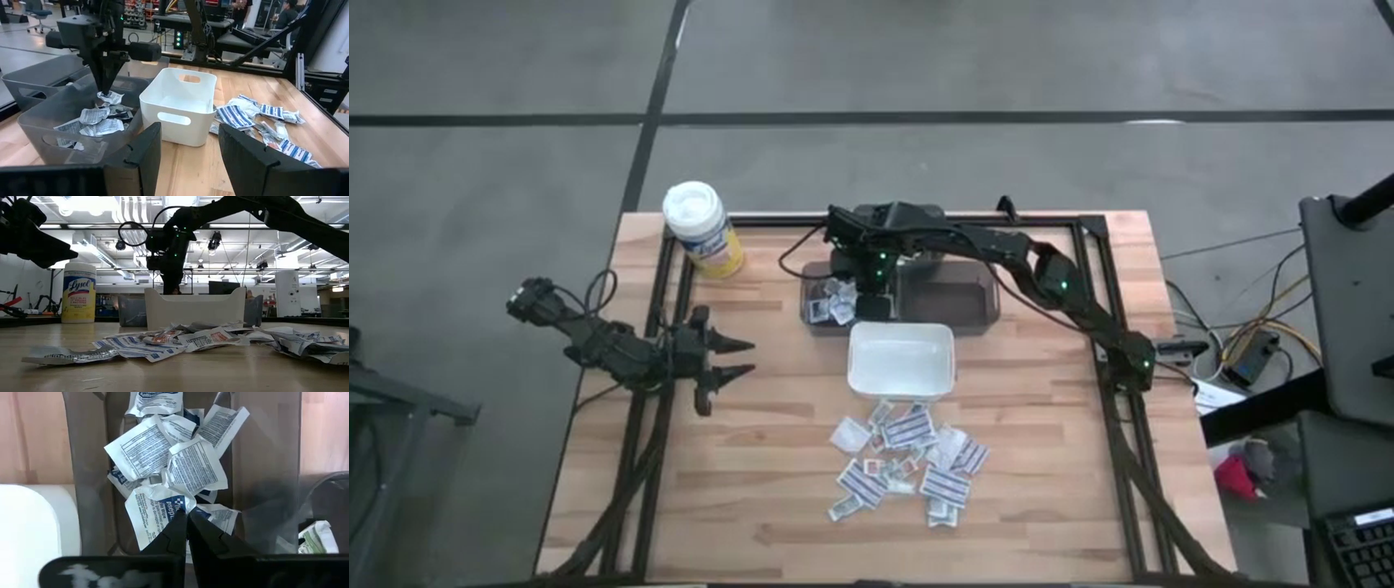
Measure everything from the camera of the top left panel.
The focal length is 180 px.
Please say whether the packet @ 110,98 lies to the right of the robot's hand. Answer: Nope
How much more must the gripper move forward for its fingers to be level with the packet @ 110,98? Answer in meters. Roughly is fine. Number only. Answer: 0.23
